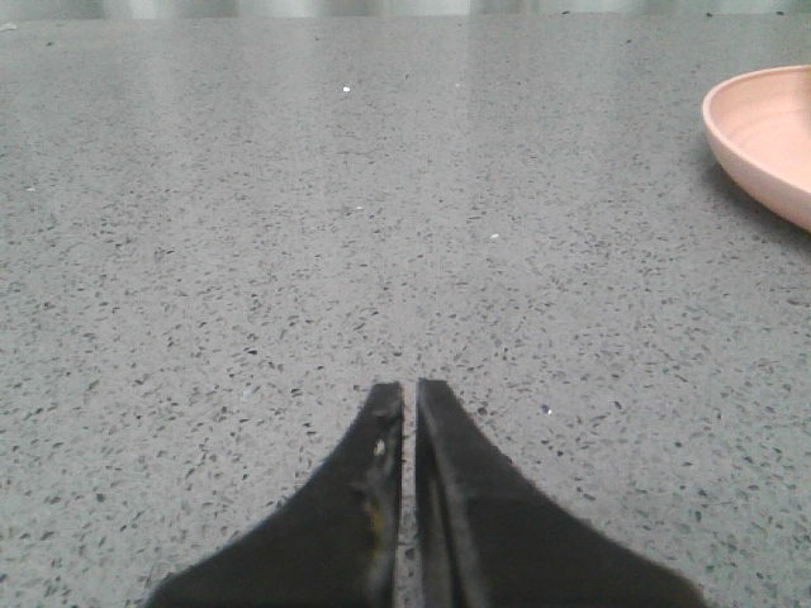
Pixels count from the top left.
distance camera the pink plate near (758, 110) Answer: I'd say 327 mm.
Relative to the gripper's current aim, how far over and up or down is the pink plate? Answer: Correction is 186 mm right and 39 mm up.
